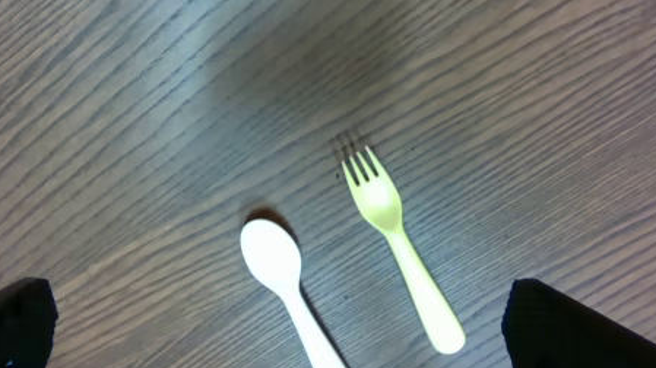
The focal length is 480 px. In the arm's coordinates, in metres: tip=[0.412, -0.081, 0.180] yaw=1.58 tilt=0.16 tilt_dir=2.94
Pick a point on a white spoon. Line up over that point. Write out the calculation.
White spoon: at (268, 244)
Spot straight below the gripper: (263, 106)
Offset right in the image ~ 0.002 m
Offset up in the image ~ -0.086 m
Image right, in the arm's axes = (cos(yaw), sin(yaw)) = (cos(1.58), sin(1.58)) = (-0.009, 1.000)
Image up, in the arm's axes = (-sin(yaw), cos(yaw)) = (-1.000, -0.009)
Move = offset right * image right + offset up * image up = 0.002 * (-0.009, 1.000) + (-0.086) * (-1.000, -0.009) = (0.086, 0.003) m
Goal = tip + move = (0.412, -0.081) + (0.086, 0.003) = (0.498, -0.078) m
Distance to move = sqrt(0.086**2 + 0.003**2) = 0.086 m
Lined up to begin with (within 0.02 m)? 0.086 >= 0.02, so no
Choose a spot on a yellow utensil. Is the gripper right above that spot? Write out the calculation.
Yellow utensil: at (374, 193)
Spot straight below the gripper: (263, 106)
Offset right in the image ~ 0.066 m
Offset up in the image ~ -0.052 m
Image right, in the arm's axes = (cos(yaw), sin(yaw)) = (cos(1.58), sin(1.58)) = (-0.009, 1.000)
Image up, in the arm's axes = (-sin(yaw), cos(yaw)) = (-1.000, -0.009)
Move = offset right * image right + offset up * image up = 0.066 * (-0.009, 1.000) + (-0.052) * (-1.000, -0.009) = (0.051, 0.066) m
Goal = tip + move = (0.412, -0.081) + (0.051, 0.066) = (0.463, -0.015) m
Distance to move = sqrt(0.051**2 + 0.066**2) = 0.083 m
Lined up (within 0.02 m)? 0.083 >= 0.02, so no
